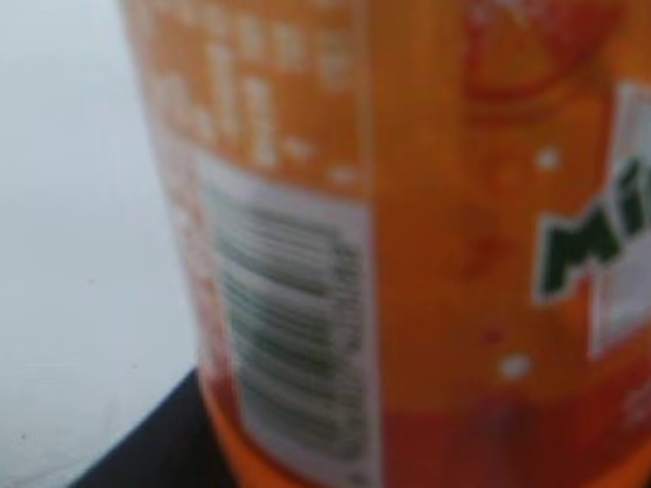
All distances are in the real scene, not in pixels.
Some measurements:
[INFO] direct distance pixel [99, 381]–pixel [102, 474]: 159 millimetres
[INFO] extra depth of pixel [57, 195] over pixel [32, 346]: 59 millimetres
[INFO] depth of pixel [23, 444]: 231 millimetres
